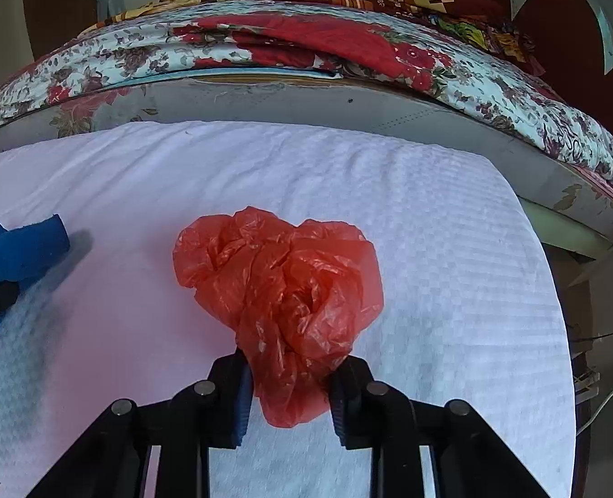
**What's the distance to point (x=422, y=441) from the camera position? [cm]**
6.3 cm.

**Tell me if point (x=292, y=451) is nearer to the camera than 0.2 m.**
Yes.

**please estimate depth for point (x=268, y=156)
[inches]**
8.7 in.

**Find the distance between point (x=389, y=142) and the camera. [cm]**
25.2 cm.

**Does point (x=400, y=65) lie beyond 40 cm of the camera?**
No.

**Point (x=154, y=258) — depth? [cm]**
15.7 cm.

